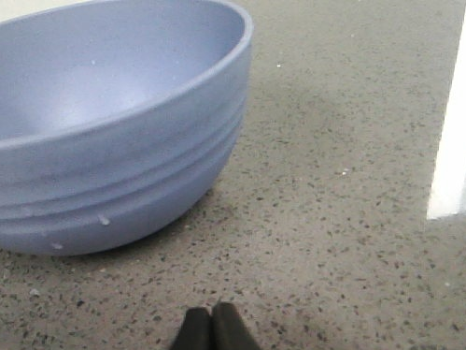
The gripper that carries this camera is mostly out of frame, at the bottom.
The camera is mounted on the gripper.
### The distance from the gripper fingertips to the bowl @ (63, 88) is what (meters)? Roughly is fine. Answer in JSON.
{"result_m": 0.18}

